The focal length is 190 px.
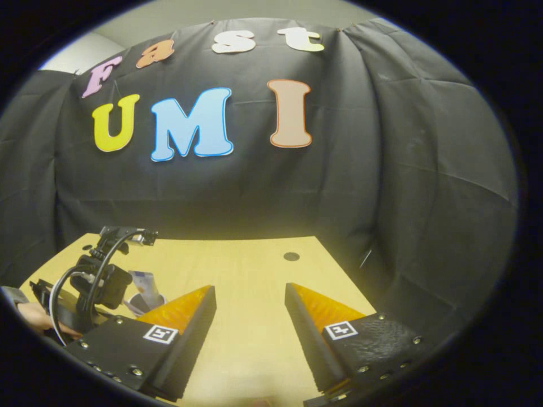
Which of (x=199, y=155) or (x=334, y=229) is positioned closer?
(x=199, y=155)

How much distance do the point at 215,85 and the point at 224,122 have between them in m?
0.21

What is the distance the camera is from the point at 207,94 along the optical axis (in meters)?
0.56

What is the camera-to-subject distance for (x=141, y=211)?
2.207 feet

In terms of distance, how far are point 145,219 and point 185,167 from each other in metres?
0.34

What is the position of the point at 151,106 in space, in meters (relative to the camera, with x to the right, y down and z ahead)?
(-0.510, -0.503, 0.565)

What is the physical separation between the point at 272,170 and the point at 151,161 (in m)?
0.52

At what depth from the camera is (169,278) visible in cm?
40.3

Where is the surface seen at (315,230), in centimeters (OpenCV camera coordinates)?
(18.4, 12.7, 73.2)

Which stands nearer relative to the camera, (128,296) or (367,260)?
(128,296)

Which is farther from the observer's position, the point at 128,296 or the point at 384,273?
the point at 384,273

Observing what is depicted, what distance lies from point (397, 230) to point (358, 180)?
0.891 feet

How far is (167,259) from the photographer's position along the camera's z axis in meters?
0.51

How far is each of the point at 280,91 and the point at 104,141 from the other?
887 millimetres

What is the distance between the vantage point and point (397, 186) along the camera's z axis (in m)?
0.56

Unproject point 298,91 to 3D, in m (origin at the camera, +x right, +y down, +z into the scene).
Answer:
(0.119, -0.481, 0.562)

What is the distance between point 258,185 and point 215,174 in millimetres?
168

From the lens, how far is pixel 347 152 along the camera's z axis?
2.083 feet

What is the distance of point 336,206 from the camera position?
0.69 metres

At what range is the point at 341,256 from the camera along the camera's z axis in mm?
753

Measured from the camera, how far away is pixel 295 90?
56.0 cm
